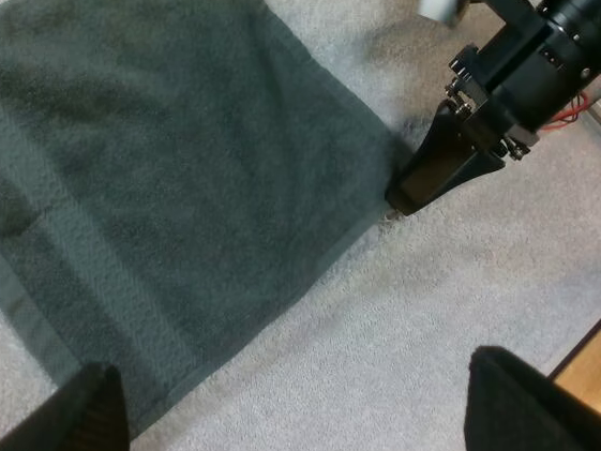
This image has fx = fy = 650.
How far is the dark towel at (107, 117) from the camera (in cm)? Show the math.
Actual size ~ 28.2 cm
Opposite edges: (12, 1), (274, 318)
Apparent size = sqrt((274 - 12)**2 + (318 - 1)**2) = 411 px
Distance from the camera = focal length * actual size / apparent size = 650 * 28.2 / 411 = 44.6 cm
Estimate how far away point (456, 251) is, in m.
0.476
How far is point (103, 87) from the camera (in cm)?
44.7
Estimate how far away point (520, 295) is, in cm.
47.6
